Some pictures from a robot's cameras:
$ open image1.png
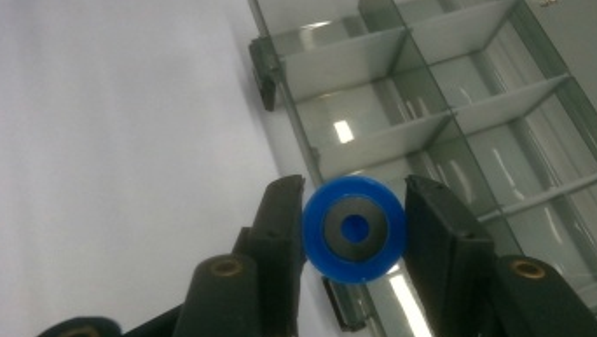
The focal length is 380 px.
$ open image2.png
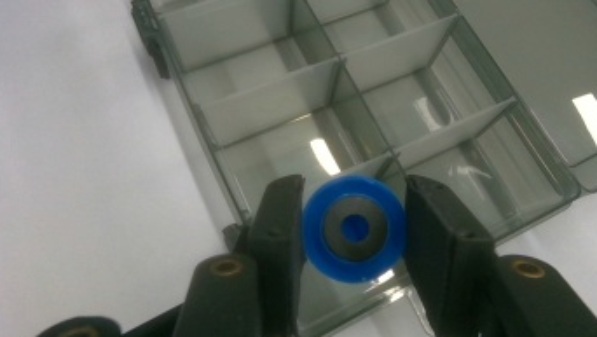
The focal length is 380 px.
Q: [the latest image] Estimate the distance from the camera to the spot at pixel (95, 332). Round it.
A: Looks like 0.06 metres.
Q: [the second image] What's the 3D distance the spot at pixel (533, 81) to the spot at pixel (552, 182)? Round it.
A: Around 0.08 metres.
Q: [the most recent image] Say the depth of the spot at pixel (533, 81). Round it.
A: 0.21 metres, roughly.
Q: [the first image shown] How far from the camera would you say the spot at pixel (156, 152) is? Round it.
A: Depth: 0.20 metres.
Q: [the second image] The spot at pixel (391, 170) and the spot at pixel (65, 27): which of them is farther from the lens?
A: It would be the spot at pixel (65, 27).
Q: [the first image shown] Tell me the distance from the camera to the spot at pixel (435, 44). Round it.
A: It's about 0.20 metres away.
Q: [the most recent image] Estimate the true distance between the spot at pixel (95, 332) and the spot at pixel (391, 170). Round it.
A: My estimate is 0.12 metres.
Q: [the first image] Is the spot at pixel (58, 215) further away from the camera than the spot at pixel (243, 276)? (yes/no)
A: yes
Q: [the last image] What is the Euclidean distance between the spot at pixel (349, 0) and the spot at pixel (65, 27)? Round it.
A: Looks like 0.16 metres.
